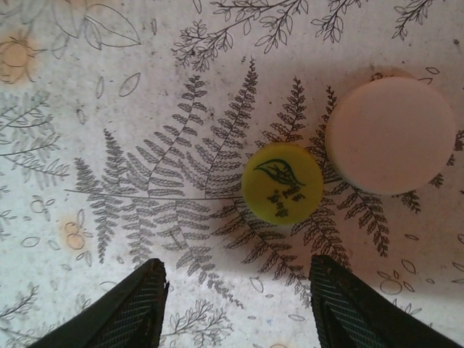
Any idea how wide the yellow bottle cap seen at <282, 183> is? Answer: Approximately 28 mm.
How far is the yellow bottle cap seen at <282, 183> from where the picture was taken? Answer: Approximately 100 mm.
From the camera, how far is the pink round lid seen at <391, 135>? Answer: Approximately 92 mm.
